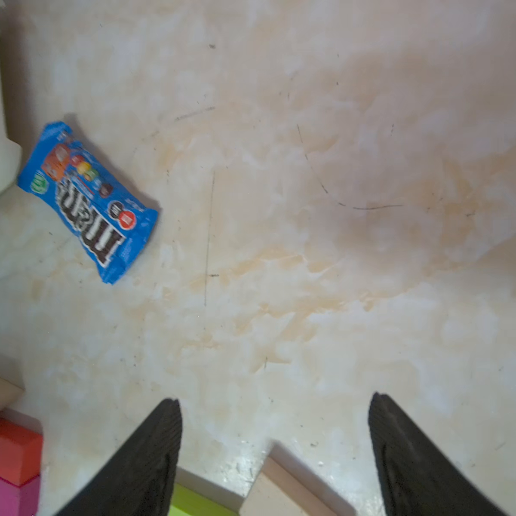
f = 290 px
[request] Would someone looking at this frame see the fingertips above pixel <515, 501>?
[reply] yes
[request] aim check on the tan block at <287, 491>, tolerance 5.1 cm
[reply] no
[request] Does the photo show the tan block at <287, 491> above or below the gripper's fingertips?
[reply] below
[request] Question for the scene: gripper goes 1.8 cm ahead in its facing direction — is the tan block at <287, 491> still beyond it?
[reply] yes
